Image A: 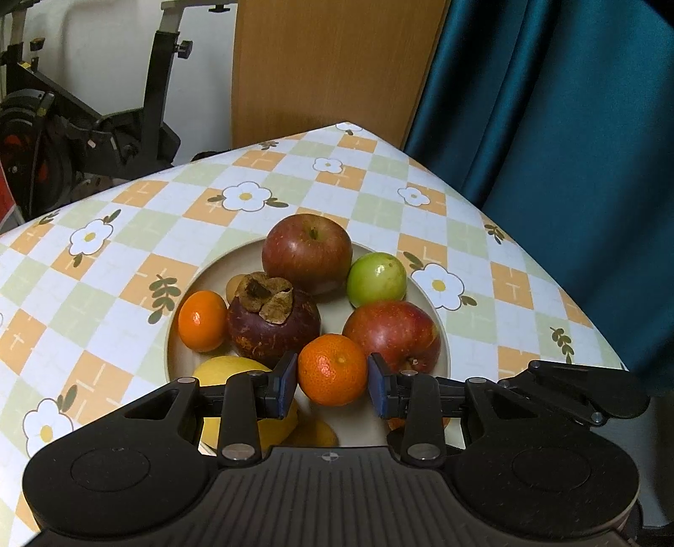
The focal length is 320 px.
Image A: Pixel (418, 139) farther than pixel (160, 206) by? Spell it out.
twenty-two centimetres
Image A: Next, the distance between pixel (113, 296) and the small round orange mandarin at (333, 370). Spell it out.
twenty centimetres
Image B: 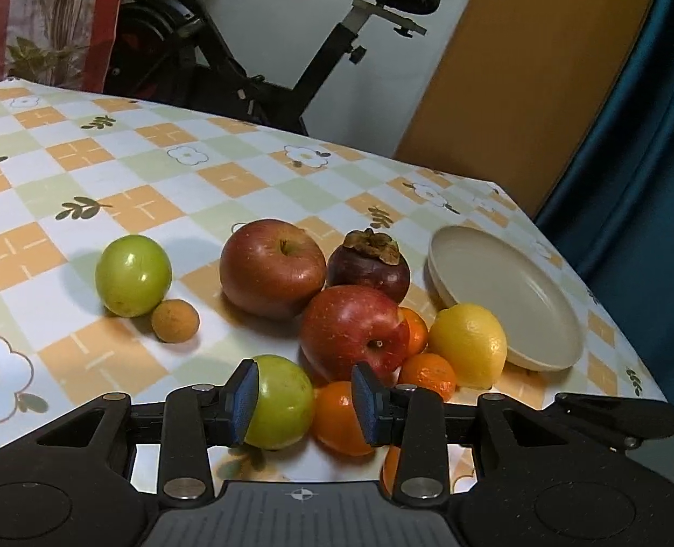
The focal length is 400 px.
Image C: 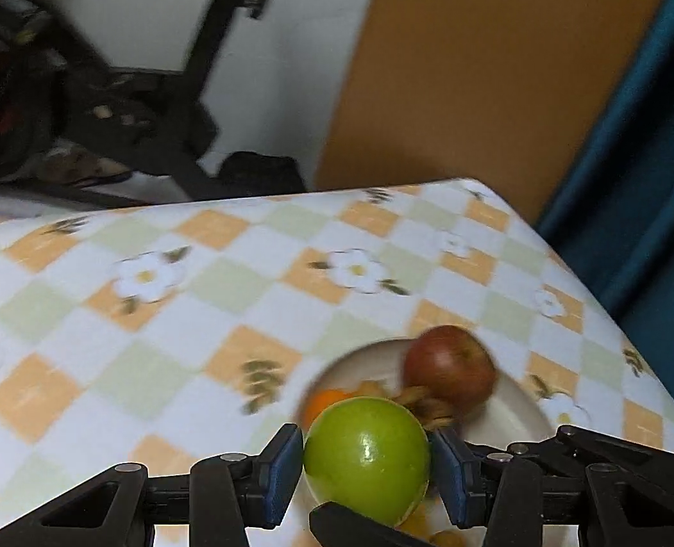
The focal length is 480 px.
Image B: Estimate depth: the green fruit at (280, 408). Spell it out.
eighteen centimetres
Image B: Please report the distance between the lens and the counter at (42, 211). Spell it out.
twenty-four centimetres
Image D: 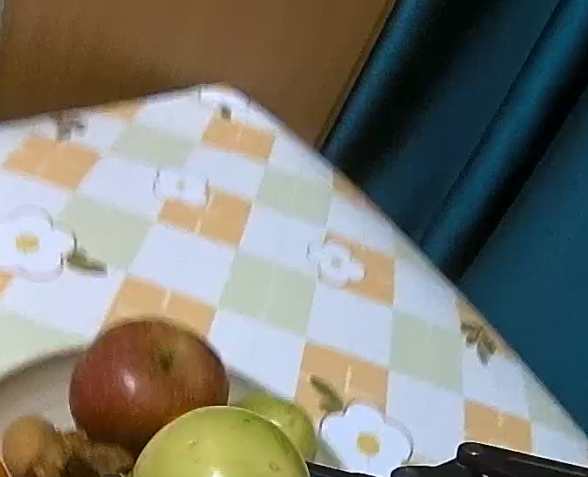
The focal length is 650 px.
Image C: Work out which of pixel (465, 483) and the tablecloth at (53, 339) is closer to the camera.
pixel (465, 483)
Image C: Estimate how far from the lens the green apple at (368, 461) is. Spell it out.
thirteen centimetres
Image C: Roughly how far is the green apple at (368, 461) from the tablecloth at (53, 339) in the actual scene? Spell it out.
twenty-six centimetres
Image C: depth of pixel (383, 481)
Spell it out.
thirteen centimetres
